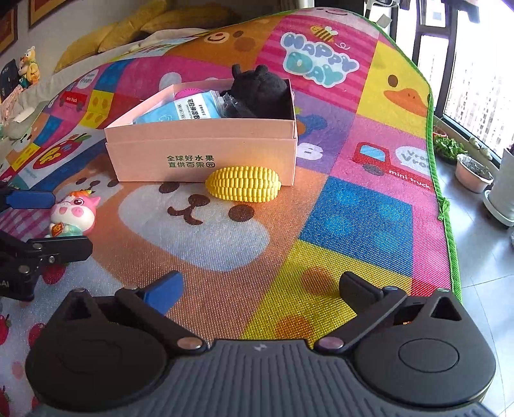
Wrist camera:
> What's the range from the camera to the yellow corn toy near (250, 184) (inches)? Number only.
7.9
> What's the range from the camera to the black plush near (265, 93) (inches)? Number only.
10.3
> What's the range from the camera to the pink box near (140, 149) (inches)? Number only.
8.3
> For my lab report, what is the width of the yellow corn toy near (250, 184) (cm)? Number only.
3.1
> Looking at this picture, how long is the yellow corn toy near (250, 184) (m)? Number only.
0.068
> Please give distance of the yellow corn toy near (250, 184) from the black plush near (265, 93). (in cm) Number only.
13.6
